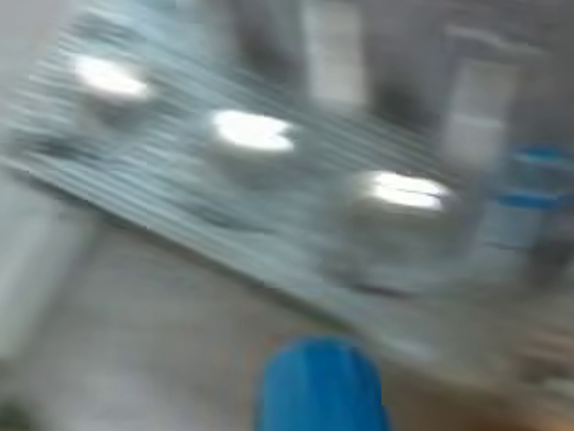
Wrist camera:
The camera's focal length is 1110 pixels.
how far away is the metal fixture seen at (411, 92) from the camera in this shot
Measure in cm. I'd estimate 36.9 cm.
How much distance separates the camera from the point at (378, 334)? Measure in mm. Looks like 348 mm.
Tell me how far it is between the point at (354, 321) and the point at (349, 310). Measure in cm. They're about 0.4 cm apart.
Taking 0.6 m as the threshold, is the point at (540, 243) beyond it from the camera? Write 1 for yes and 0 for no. 0
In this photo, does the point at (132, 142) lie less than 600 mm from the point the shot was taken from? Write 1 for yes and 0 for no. 1
